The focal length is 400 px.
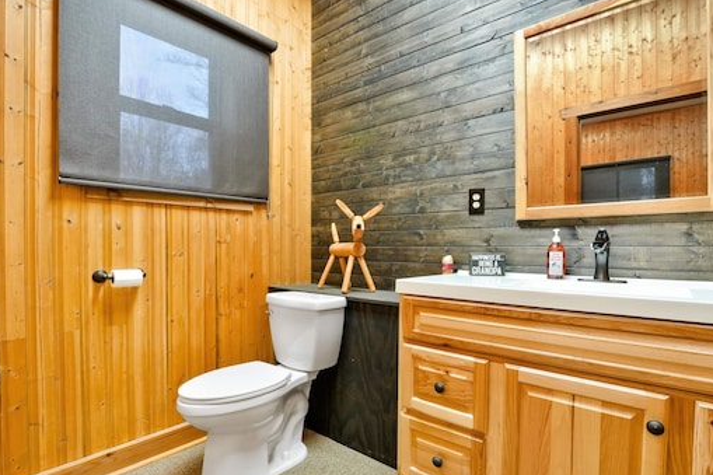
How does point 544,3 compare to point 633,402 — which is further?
point 544,3

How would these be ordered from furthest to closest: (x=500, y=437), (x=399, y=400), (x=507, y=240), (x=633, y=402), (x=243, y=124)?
1. (x=243, y=124)
2. (x=507, y=240)
3. (x=399, y=400)
4. (x=500, y=437)
5. (x=633, y=402)

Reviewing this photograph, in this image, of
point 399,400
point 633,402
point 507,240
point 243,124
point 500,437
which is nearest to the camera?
point 633,402

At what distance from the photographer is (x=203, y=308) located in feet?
6.82

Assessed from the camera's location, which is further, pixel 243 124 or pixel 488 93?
pixel 243 124

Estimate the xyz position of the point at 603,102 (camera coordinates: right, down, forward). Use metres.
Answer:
(0.97, -0.52, 1.58)

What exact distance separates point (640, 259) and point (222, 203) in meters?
1.91

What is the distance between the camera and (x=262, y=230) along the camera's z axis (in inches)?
92.4

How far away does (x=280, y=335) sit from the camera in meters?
1.97

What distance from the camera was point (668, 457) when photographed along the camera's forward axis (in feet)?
3.24

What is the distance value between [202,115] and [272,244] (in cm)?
79

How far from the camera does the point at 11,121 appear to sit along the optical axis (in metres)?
1.53

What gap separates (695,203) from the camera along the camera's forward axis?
4.48 feet

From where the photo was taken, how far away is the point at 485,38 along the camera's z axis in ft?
6.13

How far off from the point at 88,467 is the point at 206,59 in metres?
1.93

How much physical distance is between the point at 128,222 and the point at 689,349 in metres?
2.05

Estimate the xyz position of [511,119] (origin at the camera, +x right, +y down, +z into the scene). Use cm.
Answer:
(69, -52, 179)

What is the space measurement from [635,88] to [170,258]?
6.88 feet

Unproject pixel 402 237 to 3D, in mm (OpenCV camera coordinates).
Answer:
(247, 2, 2148)

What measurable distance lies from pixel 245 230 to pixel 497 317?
4.90 ft

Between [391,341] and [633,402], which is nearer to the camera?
[633,402]

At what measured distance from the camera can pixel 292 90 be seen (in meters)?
2.56

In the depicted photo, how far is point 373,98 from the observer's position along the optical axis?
2.30m
